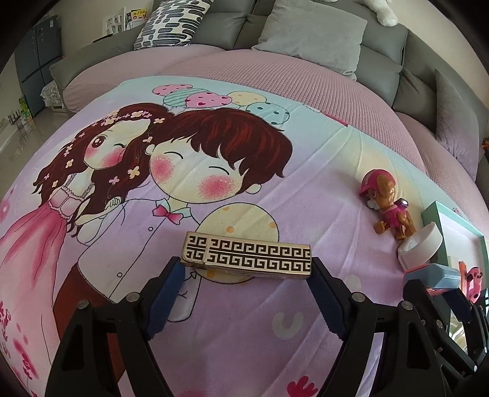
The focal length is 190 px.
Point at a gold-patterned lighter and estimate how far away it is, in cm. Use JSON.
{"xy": [204, 251], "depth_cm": 10.7}
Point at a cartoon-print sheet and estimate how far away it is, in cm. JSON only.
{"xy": [163, 157], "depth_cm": 16.1}
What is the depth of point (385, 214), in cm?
14.4
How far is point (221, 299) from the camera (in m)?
0.11
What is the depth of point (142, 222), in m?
0.13
